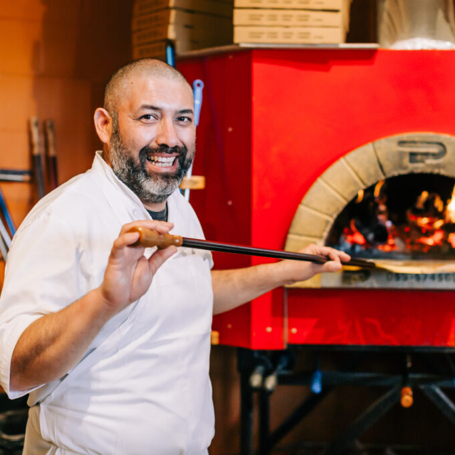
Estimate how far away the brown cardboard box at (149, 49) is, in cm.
299.0
